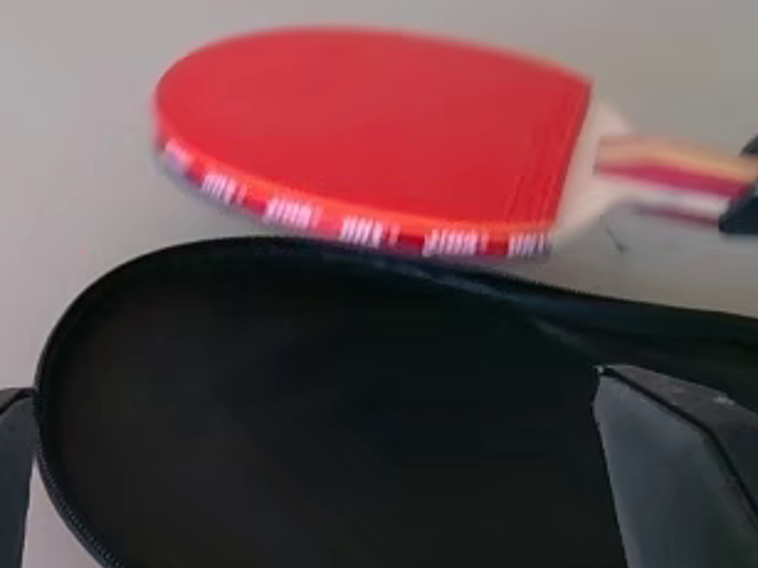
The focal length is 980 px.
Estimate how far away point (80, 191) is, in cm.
43.0
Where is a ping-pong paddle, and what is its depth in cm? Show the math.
Position in the image: (388, 139)
Opposite edges: (156, 107), (741, 190)
Span in the image = sqrt((741 - 156)^2 + (190 - 107)^2) = 591 px
Physical span ≈ 20.6 cm
Depth = focal length * physical span / span in the image = 980 * 20.6 / 591 = 34.2 cm
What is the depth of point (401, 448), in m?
0.307
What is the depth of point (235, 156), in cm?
34.4
